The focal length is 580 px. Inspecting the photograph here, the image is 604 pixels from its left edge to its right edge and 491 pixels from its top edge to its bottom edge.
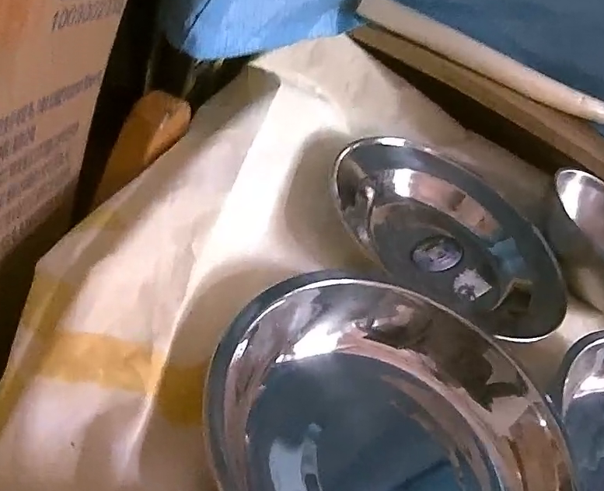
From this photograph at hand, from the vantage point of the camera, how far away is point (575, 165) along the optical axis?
0.42 m

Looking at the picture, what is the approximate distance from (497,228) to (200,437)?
255mm

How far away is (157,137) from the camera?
0.25m

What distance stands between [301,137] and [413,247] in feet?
0.30

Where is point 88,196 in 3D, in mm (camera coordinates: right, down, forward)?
(-103, -27, 268)

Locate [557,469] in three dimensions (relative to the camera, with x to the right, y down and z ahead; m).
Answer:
(0.093, 0.079, 0.185)

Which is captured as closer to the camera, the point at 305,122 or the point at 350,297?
the point at 350,297

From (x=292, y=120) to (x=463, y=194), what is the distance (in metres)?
0.12

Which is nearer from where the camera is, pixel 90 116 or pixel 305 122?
pixel 90 116

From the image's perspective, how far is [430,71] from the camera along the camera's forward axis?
0.40 meters

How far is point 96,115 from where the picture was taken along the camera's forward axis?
261mm

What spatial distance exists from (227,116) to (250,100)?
0.02 metres

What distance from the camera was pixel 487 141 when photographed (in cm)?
45.1

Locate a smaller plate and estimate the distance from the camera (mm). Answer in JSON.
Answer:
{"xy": [448, 245], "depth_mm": 345}

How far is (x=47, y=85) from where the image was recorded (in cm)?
18.0

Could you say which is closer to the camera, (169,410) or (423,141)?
(169,410)

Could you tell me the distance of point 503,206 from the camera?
1.228 ft

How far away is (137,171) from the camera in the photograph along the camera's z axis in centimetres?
25.2
